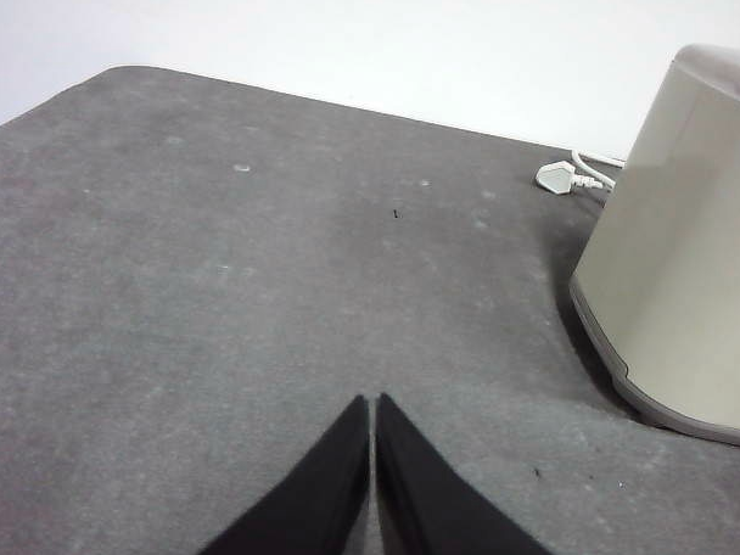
the white plug @ (562, 175)-pixel (611, 346) closer to camera = Pixel (611, 346).
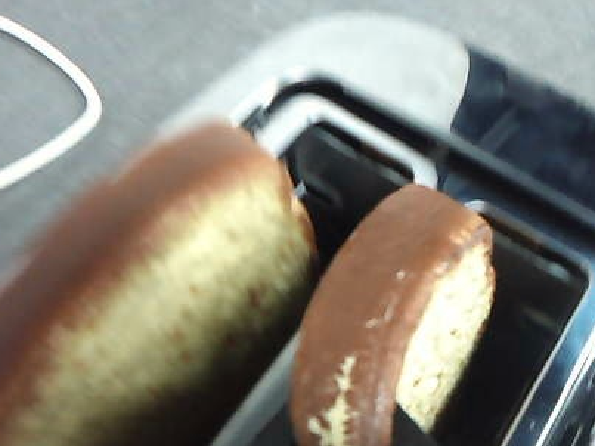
pixel (154, 426)-pixel (77, 231) closer to camera = Pixel (77, 231).
